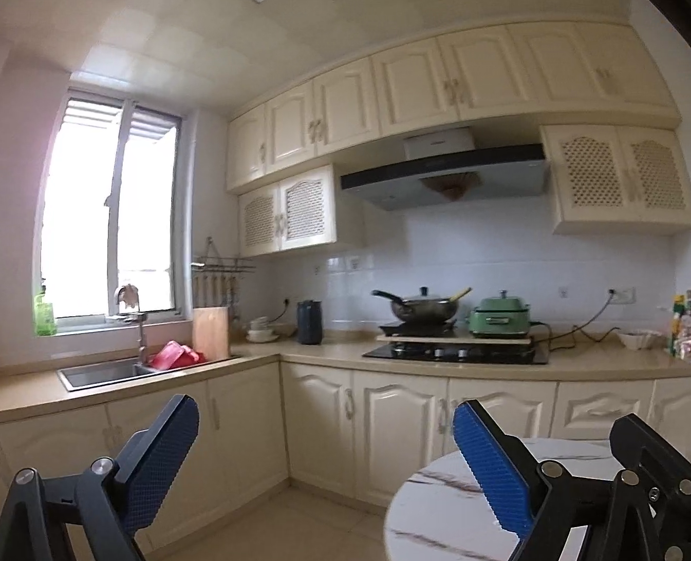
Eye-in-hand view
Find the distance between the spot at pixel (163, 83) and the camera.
The depth of the spot at pixel (163, 83) is 172.0 centimetres.

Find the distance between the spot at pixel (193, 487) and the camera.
The depth of the spot at pixel (193, 487) is 113.2 centimetres.

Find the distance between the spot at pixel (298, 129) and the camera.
The depth of the spot at pixel (298, 129) is 189.8 centimetres.

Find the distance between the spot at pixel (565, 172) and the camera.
The depth of the spot at pixel (565, 172) is 120.2 centimetres.

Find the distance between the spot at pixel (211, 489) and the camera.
The depth of the spot at pixel (211, 489) is 120.9 centimetres.

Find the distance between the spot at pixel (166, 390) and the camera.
The depth of the spot at pixel (166, 390) is 108.4 centimetres.

